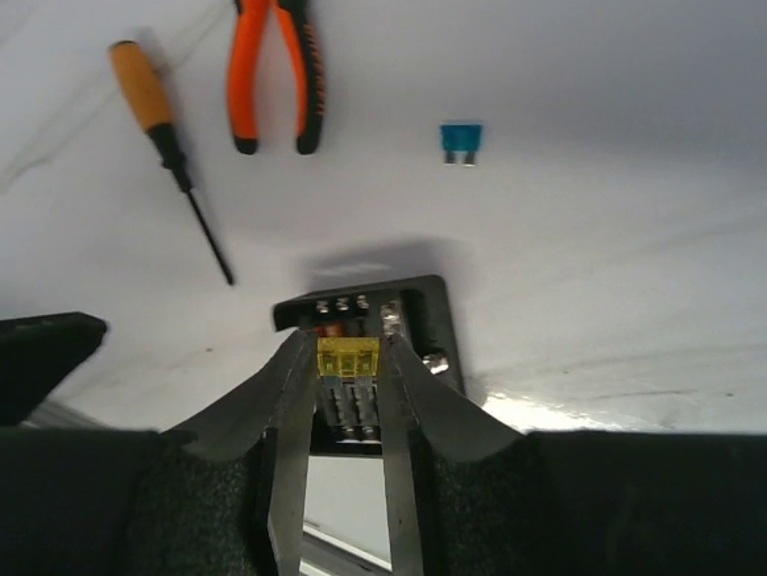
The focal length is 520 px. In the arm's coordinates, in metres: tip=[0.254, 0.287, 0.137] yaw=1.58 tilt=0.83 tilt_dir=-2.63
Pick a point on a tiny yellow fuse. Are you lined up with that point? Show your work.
Tiny yellow fuse: at (343, 356)
Going straight down, the gripper lands at: (337, 344)
Error right in the picture ≈ 0.004 m
Error up in the picture ≈ -0.003 m
Picture right, in the arm's axes = (cos(yaw), sin(yaw)) = (cos(1.58), sin(1.58)) = (-0.009, 1.000)
Picture up, in the arm's axes = (-sin(yaw), cos(yaw)) = (-1.000, -0.009)
Move = error right × picture right + error up × picture up = 0.004 × (-0.009, 1.000) + (-0.003) × (-1.000, -0.009) = (0.003, 0.004) m
Goal = tip + move = (0.254, 0.287) + (0.003, 0.004) = (0.257, 0.291) m
Length of the move = √(0.003² + 0.004²) = 0.005 m
Lined up (within 0.02 m)? 0.005 < 0.02, so yes
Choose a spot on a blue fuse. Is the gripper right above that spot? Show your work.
Blue fuse: at (460, 136)
Going straight down, the gripper lands at: (337, 344)
Error right in the picture ≈ -0.001 m
Error up in the picture ≈ 0.069 m
Picture right, in the arm's axes = (cos(yaw), sin(yaw)) = (cos(1.58), sin(1.58)) = (-0.009, 1.000)
Picture up, in the arm's axes = (-sin(yaw), cos(yaw)) = (-1.000, -0.009)
Move = error right × picture right + error up × picture up = -0.001 × (-0.009, 1.000) + 0.069 × (-1.000, -0.009) = (-0.069, -0.002) m
Goal = tip + move = (0.254, 0.287) + (-0.069, -0.002) = (0.185, 0.285) m
Length of the move = √((-0.069)² + (-0.002)²) = 0.069 m
Lined up (within 0.02 m)? 0.069 ≥ 0.02, so no
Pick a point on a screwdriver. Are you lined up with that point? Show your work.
Screwdriver: at (140, 86)
Going straight down, the gripper lands at: (337, 344)
Error right in the picture ≈ -0.193 m
Error up in the picture ≈ 0.107 m
Picture right, in the arm's axes = (cos(yaw), sin(yaw)) = (cos(1.58), sin(1.58)) = (-0.009, 1.000)
Picture up, in the arm's axes = (-sin(yaw), cos(yaw)) = (-1.000, -0.009)
Move = error right × picture right + error up × picture up = -0.193 × (-0.009, 1.000) + 0.107 × (-1.000, -0.009) = (-0.105, -0.194) m
Goal = tip + move = (0.254, 0.287) + (-0.105, -0.194) = (0.149, 0.093) m
Length of the move = √((-0.105)² + (-0.194)²) = 0.221 m
Lined up (within 0.02 m)? 0.221 ≥ 0.02, so no
